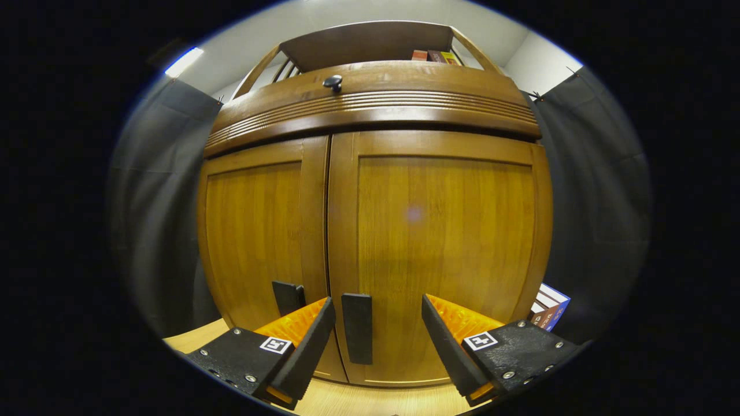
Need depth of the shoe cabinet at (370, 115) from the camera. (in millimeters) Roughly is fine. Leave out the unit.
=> 196
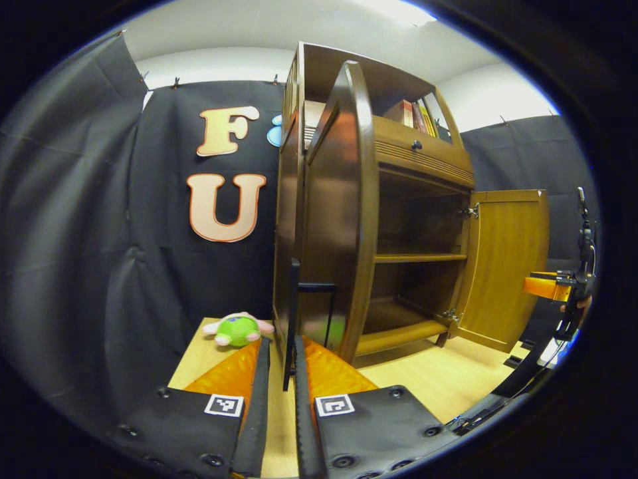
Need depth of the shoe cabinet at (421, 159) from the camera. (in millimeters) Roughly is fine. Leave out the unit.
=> 479
